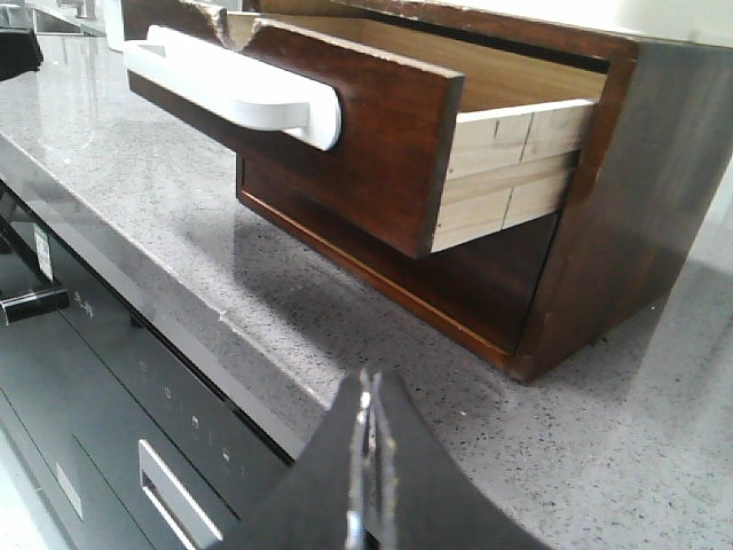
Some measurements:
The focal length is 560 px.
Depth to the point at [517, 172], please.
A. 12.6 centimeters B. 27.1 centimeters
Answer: B. 27.1 centimeters
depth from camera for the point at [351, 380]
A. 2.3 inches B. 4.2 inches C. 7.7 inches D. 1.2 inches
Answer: B. 4.2 inches
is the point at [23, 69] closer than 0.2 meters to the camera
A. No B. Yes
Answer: A. No
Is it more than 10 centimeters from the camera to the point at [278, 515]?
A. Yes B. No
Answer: B. No
